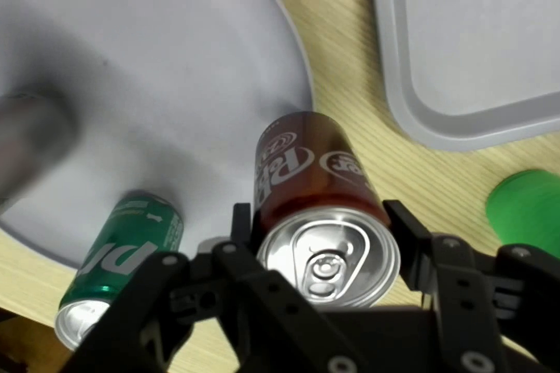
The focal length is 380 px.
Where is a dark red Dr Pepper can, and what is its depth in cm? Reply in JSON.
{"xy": [307, 160], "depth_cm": 16.1}
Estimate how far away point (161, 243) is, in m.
0.252
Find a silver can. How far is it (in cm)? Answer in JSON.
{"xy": [1, 150], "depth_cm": 19.8}
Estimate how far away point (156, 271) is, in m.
0.111
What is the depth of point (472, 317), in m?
0.085
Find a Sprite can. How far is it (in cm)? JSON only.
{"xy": [136, 233], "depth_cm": 24.3}
